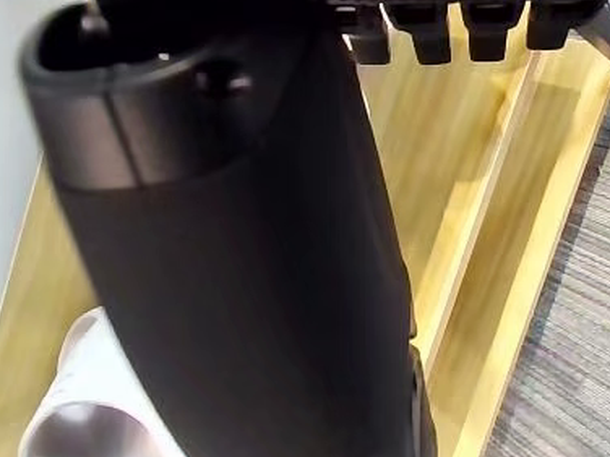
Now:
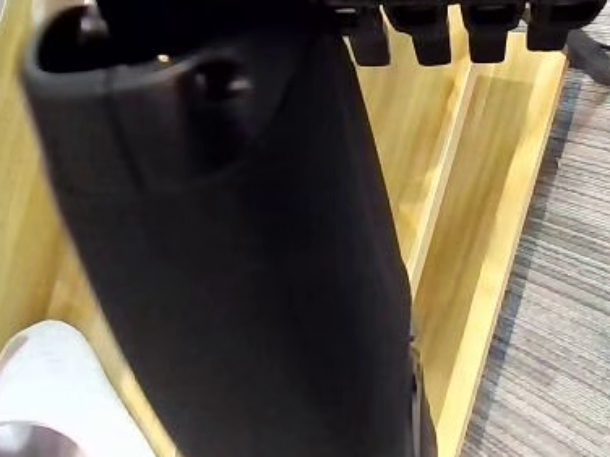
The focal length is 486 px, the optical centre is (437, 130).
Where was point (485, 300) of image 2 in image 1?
[519, 302]
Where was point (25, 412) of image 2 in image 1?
[96, 394]
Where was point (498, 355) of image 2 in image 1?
[528, 356]
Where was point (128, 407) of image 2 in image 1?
hidden
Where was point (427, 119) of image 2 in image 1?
[477, 129]
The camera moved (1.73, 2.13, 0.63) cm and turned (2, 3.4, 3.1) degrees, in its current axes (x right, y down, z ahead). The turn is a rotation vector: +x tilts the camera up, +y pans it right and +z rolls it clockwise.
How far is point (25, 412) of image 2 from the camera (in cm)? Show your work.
Match in image 1: (96, 394)
Lens distortion: too large to triangulate
Estimated depth ≈ 26.8 cm
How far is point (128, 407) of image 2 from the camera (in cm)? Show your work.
Match in image 1: hidden, so can't triangulate
Estimated depth ≈ 28.3 cm
